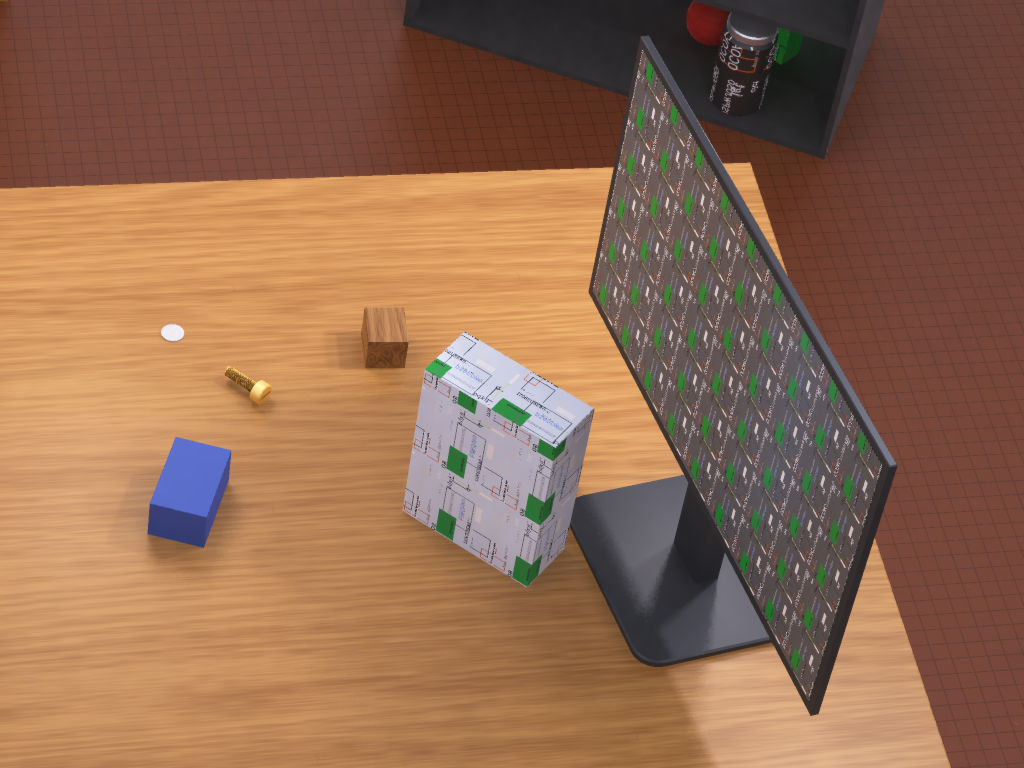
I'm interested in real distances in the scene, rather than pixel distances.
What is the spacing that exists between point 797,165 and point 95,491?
71.57 inches

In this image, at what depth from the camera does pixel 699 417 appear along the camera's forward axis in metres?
3.151

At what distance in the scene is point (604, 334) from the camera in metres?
3.499

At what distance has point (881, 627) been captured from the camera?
327.1 centimetres

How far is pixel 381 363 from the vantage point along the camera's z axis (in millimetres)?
3420

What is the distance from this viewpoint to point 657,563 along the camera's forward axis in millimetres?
3277

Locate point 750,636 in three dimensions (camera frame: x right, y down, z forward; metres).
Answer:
(0.232, 0.246, 3.229)

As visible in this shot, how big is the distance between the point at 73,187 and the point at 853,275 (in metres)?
1.481

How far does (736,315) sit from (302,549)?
515 millimetres

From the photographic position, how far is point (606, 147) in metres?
4.800

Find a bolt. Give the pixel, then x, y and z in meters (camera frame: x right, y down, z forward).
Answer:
[254, 388], at (-0.260, 0.005, 3.354)

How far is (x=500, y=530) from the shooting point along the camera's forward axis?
10.563 ft

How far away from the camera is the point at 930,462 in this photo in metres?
4.454

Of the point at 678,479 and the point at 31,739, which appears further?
the point at 678,479

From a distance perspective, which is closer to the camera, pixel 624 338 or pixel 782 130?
pixel 624 338

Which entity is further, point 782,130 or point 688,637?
point 782,130

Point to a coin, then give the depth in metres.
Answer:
[172,333], 3.417 metres

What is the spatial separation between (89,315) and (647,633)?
68.0cm

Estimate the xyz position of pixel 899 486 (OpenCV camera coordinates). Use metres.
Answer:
(0.515, 0.136, 4.416)
